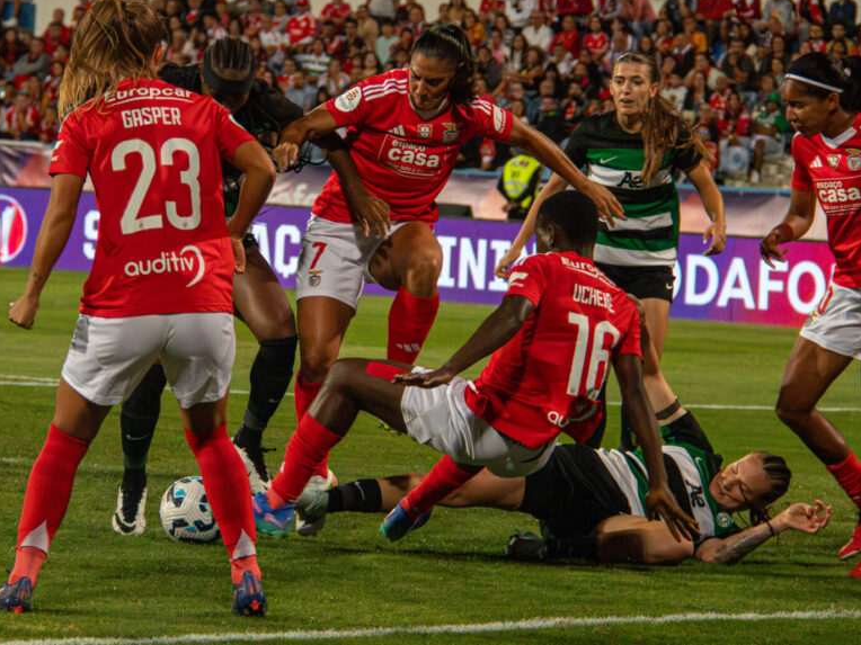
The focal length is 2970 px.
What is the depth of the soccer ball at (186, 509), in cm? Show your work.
Endpoints: (190, 476), (189, 542)
Real size ≈ 27.5 cm
Size in pixels = √((190 − 189)² + (542 − 476)²) = 66 px
Distance = focal length × real size / size in pixels = 2970 × 27.5 / 66 = 1237.5 cm
